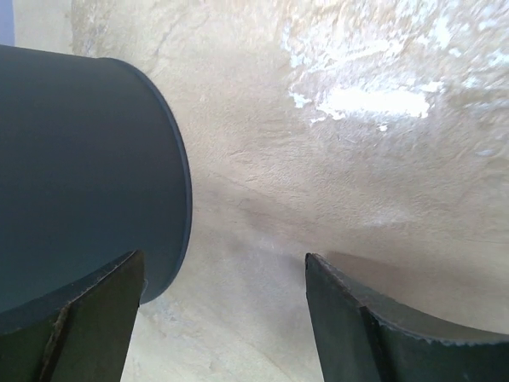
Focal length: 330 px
Q1. Does reaching the dark cylinder at (x=78, y=176) mean moving the hand left or right? Tell me briefly.
A1. From the hand's current position, the dark cylinder at (x=78, y=176) is to the left.

Q2. If the gripper moves 0.02 metres in the direction it points, is it still short of the dark cylinder at (x=78, y=176), or not?
A2. yes

